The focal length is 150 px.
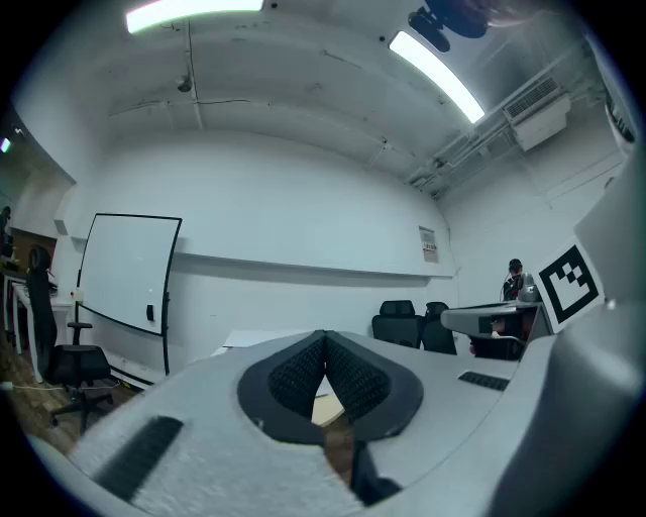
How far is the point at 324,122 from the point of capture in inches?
54.79

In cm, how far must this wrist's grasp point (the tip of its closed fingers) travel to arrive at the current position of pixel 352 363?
3.6

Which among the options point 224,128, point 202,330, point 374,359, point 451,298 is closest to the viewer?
point 374,359

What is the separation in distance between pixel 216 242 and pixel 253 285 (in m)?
0.486

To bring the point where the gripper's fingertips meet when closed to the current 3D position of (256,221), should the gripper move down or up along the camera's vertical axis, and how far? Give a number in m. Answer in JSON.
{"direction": "up", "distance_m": 0.368}

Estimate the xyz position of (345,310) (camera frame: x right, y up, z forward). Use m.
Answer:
(0.224, -0.537, 1.465)

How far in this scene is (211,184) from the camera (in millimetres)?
1199

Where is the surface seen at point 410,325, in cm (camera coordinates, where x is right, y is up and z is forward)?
(76.2, -60.3, 116.2)

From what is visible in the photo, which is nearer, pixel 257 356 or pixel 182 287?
pixel 257 356

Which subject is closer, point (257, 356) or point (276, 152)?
point (257, 356)

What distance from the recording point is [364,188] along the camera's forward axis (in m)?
1.807

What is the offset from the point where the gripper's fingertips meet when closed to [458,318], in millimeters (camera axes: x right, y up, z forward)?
(156, -21, 31)

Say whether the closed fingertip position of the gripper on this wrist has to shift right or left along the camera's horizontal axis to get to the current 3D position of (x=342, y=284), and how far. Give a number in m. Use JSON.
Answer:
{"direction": "right", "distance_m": 0.190}

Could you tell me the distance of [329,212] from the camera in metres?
1.535

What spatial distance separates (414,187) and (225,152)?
9.277 ft

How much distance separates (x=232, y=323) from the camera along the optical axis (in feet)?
3.726

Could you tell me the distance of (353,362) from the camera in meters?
0.075

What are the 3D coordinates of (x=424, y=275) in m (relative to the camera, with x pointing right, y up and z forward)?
(1.355, -0.245, 1.816)

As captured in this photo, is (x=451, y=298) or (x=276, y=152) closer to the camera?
(x=276, y=152)

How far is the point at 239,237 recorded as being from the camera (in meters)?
1.196

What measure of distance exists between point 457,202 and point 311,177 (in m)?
2.635

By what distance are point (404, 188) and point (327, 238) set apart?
1.704m

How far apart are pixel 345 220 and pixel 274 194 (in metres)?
0.775

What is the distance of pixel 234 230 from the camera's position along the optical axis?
3.915ft

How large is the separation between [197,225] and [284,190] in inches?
34.42

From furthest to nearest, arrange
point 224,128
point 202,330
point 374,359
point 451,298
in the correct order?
point 451,298 > point 224,128 > point 202,330 > point 374,359

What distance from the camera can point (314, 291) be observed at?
142.2 cm
